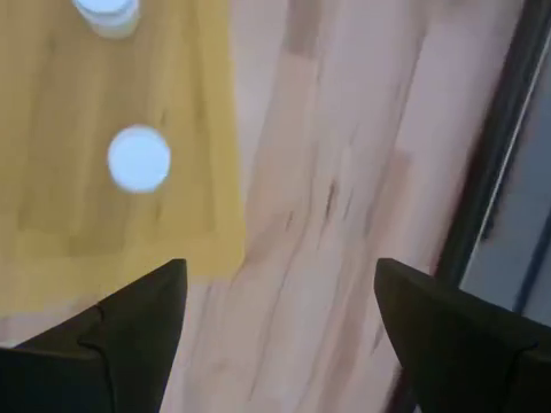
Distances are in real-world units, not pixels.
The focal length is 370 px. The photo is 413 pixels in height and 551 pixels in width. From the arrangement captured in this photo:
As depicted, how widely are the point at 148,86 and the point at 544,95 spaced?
390 millimetres

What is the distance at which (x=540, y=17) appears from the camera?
37.1 centimetres

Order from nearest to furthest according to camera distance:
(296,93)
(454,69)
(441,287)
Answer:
1. (441,287)
2. (296,93)
3. (454,69)

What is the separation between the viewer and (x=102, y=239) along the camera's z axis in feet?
0.959

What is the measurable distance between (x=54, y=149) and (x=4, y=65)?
6.4 centimetres

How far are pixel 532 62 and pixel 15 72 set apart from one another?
18.05 inches

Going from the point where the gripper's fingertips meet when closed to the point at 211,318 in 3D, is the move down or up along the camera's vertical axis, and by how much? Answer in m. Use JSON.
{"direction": "down", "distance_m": 0.085}

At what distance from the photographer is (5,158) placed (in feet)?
0.840

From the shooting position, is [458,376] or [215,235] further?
[215,235]

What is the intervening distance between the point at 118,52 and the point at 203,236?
160 mm

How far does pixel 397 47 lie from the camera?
0.337 meters

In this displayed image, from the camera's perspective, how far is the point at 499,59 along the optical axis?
37.4 cm

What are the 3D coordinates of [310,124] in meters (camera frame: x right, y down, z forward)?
(0.030, -0.071, 0.327)

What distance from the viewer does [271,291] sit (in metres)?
0.355

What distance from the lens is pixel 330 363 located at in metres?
0.399

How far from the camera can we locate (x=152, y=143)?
0.726 feet

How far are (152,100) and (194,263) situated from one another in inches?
5.55

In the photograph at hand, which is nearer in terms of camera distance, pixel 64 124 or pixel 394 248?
pixel 64 124

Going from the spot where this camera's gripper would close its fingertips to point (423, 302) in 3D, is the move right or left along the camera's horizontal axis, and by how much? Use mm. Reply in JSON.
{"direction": "right", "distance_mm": 30}

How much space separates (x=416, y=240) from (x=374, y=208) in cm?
6.5

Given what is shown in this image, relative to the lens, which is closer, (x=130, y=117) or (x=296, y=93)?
(x=130, y=117)

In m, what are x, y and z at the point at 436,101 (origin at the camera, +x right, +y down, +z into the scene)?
(0.152, -0.100, 0.363)

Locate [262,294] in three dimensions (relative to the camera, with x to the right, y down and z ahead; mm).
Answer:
(-13, 83, 352)

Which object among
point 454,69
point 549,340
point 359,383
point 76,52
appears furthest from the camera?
point 359,383

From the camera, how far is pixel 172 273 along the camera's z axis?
0.298ft

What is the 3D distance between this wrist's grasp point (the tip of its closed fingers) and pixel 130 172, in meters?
0.148

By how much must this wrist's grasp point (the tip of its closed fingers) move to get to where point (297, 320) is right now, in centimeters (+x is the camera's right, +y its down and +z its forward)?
(1.9, 9.5, 26.3)
